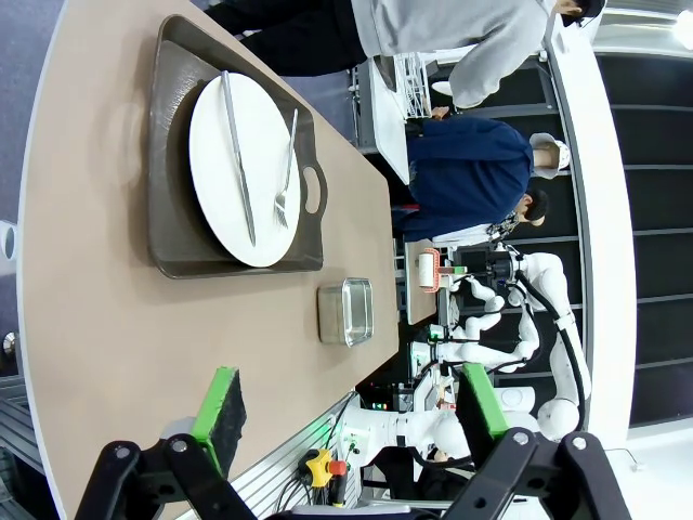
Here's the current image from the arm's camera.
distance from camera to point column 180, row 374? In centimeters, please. Looks like 37.2 cm.
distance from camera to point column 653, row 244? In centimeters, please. Looks like 325.2 cm.
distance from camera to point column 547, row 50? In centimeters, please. Looks like 371.4 cm.
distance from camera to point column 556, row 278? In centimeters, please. Looks like 104.6 cm.
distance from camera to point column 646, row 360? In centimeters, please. Looks like 325.3 cm.
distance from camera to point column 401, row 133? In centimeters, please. Looks like 176.5 cm.
